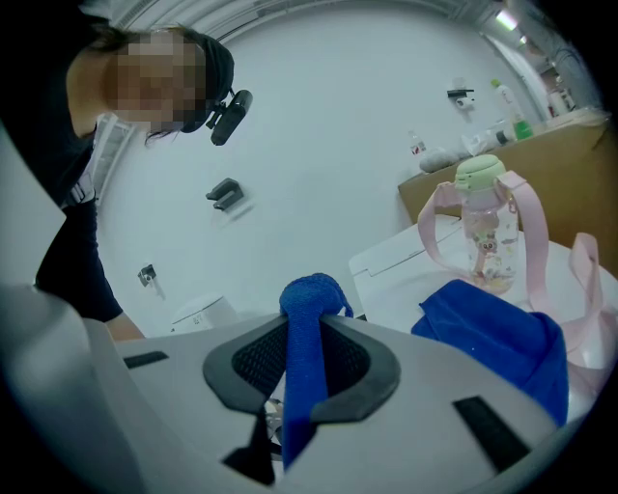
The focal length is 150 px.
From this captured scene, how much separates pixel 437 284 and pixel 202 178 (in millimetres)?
1139

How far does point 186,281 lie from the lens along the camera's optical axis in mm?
875

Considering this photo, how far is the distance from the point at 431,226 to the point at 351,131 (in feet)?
2.26

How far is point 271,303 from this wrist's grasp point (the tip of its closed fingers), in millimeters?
814

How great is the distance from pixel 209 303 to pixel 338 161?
3.044ft

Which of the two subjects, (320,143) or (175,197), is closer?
(320,143)

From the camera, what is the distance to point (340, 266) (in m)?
0.75

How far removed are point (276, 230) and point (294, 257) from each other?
0.17 meters

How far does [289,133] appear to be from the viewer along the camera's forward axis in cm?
65.7

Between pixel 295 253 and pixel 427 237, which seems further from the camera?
pixel 295 253

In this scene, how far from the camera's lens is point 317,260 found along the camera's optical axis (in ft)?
2.48

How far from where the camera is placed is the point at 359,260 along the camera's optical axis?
0.49 metres

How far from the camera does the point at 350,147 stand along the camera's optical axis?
2.095ft

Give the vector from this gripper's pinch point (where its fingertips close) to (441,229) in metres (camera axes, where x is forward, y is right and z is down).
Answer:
(0.240, 0.418, -0.094)

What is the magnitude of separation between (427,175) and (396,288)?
454 millimetres

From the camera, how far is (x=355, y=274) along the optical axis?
426mm

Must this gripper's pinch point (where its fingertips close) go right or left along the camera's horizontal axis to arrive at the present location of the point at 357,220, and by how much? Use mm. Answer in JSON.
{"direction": "right", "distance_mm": 262}

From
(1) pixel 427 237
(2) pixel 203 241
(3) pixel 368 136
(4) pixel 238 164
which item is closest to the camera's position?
(1) pixel 427 237

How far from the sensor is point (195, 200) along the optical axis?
30.24 inches

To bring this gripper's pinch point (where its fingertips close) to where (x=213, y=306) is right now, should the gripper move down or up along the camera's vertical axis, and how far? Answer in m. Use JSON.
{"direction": "down", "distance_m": 0.248}

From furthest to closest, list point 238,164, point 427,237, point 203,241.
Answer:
point 203,241, point 238,164, point 427,237

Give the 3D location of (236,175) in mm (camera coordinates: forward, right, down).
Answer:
(720, -391, -376)

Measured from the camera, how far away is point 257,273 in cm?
80.1

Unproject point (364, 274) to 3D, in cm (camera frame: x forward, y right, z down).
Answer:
(39.9, 16.8, 9.2)

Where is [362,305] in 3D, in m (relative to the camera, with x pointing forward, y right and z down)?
(0.293, 0.123, 0.138)

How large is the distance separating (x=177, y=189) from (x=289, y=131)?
83.8 cm

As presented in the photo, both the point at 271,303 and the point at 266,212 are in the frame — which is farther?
the point at 271,303
